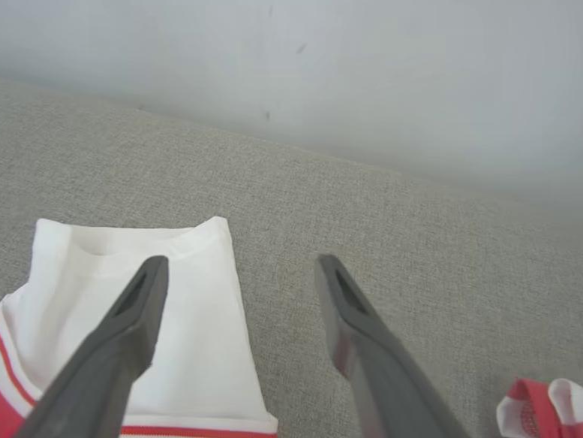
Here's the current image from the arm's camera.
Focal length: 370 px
Operator: Are the camera and the spot at pixel (535,114) less than 20 centimeters apart?
Robot: no
Operator: Please give distance of the spot at pixel (250,4) from the spot at pixel (543,421). Tell me briefly.
Robot: Approximately 35.9 centimeters.
Operator: Compared with the spot at pixel (328,144), is the white sleeve located at (216,333) farther from the camera?
Robot: no
Operator: Camera distance of the spot at pixel (273,263)? Answer in a sentence.
Robot: The camera is 21.7 centimeters from the spot at pixel (273,263).
Operator: From the camera's point of view, which is nearer: the spot at pixel (100,421) or the spot at pixel (250,4)? Tell me briefly.
Robot: Closer: the spot at pixel (100,421)
Operator: Determine whether the spot at pixel (413,130) or the spot at pixel (543,421) is closer to the camera. Answer in a sentence.
Robot: The spot at pixel (543,421) is nearer.
